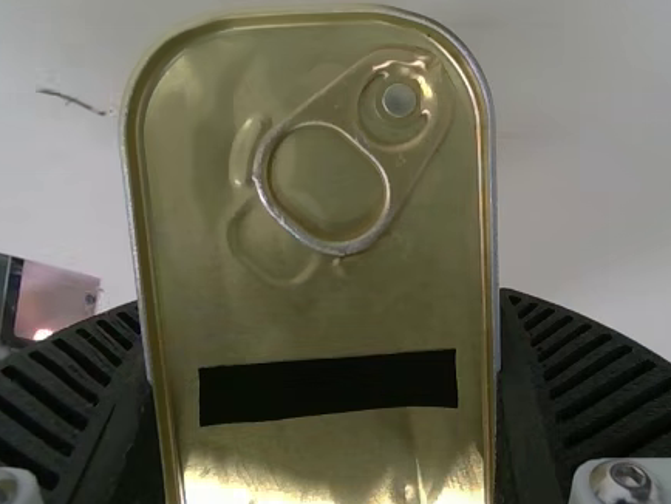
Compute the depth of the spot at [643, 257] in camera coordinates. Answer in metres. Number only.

0.197

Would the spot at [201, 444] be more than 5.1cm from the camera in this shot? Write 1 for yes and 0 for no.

1

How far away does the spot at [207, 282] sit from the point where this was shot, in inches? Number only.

3.6

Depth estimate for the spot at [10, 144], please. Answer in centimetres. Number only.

21.2

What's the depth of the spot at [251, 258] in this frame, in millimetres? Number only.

92

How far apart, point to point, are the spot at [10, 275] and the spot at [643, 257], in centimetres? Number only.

21.6

